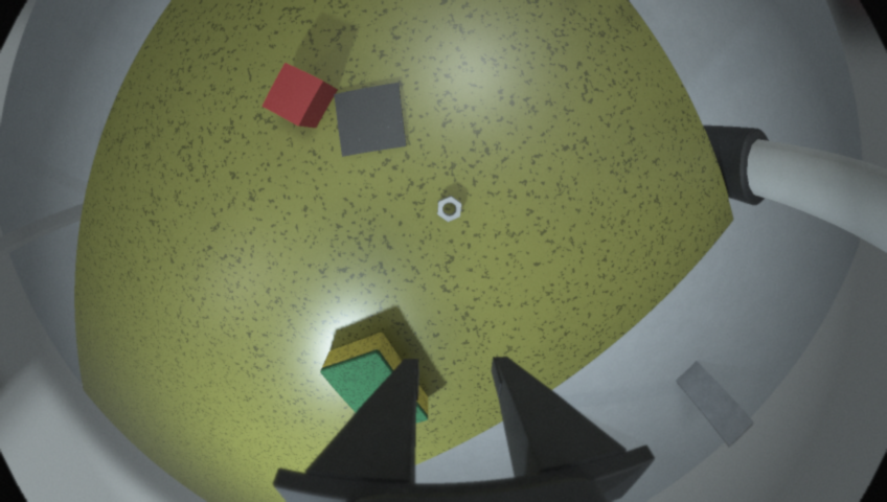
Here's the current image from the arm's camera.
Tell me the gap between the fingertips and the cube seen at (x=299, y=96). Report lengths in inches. 7.1 inches
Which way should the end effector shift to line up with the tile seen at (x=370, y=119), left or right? left
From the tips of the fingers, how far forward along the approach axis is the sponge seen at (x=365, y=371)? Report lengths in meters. 0.101 meters
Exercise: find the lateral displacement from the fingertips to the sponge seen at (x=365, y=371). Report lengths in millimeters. left: 66 millimeters
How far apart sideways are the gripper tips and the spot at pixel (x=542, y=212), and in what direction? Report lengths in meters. right: 0.079 meters
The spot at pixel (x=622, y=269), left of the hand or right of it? right
